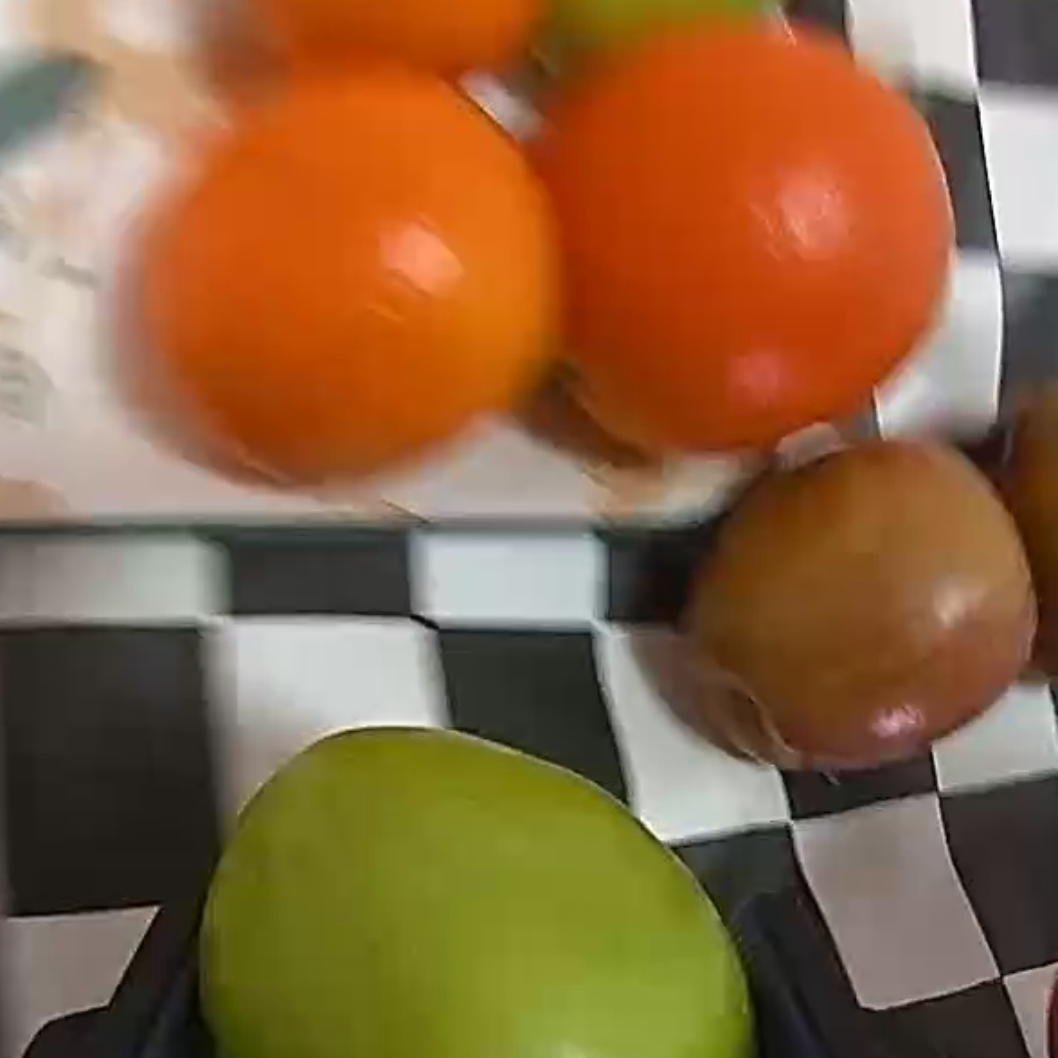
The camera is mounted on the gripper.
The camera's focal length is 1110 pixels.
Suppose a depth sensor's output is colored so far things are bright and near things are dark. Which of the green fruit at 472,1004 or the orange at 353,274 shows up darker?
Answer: the green fruit
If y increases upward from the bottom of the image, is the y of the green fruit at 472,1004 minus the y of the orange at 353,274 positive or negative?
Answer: negative
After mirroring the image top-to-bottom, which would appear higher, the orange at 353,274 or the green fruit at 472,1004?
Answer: the green fruit
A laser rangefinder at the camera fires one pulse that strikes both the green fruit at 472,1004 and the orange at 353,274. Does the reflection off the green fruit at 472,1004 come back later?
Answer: no
